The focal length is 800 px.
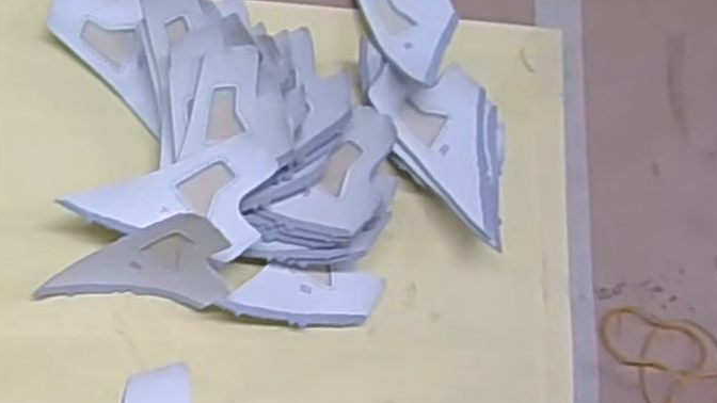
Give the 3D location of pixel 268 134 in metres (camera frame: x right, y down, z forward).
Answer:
(-0.039, -0.028, 0.337)

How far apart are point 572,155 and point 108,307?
232mm

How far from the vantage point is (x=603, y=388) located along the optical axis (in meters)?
0.399

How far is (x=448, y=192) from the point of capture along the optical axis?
1.235ft

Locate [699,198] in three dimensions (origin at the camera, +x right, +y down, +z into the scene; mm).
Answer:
(156, 1, 440)

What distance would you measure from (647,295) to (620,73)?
10.8 cm

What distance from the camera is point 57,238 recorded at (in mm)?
326

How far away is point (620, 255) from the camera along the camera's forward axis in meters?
0.416

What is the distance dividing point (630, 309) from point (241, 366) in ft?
0.610

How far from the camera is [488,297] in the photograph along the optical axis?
38.7 cm

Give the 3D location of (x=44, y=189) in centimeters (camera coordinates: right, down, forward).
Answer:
(-13.6, -0.6, 32.8)

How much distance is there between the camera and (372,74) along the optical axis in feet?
1.241

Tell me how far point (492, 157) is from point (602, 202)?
0.204ft

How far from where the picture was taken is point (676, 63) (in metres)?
0.448

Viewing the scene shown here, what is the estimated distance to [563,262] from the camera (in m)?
0.408

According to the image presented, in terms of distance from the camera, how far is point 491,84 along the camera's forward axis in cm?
41.3

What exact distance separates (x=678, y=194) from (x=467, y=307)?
123 millimetres

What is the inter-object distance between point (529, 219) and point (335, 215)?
10.6 cm
